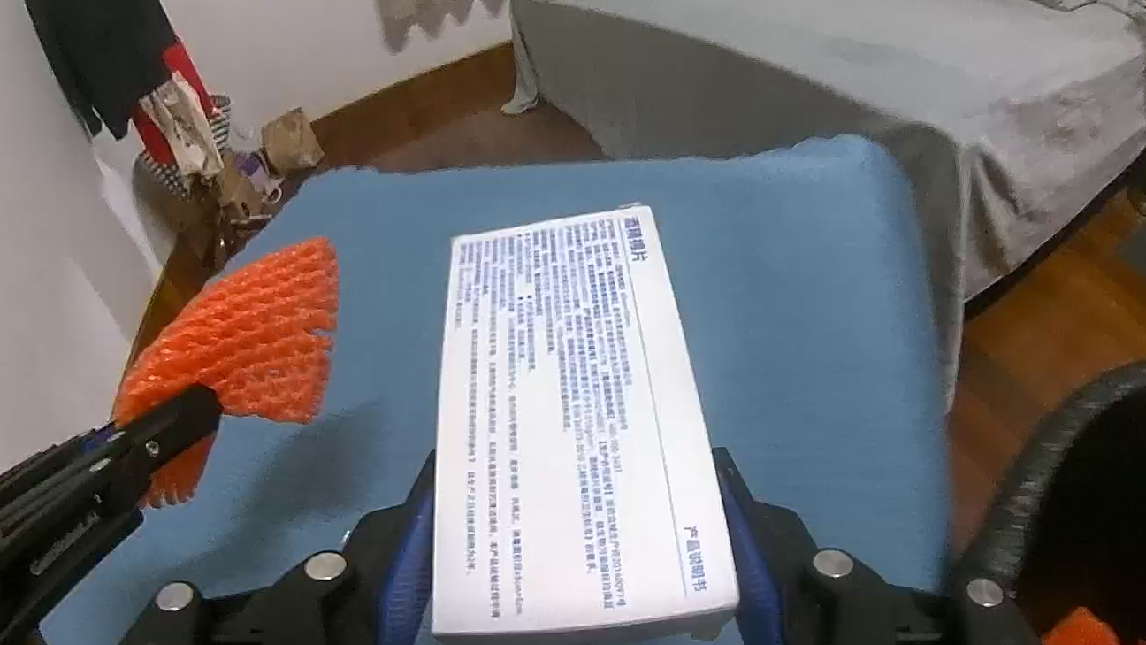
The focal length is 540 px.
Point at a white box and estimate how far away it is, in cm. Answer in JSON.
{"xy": [579, 513], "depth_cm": 9.4}
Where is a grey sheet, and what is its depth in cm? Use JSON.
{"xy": [1012, 110], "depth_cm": 53.1}
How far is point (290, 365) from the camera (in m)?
0.172
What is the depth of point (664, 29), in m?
0.974
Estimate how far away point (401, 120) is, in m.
2.284
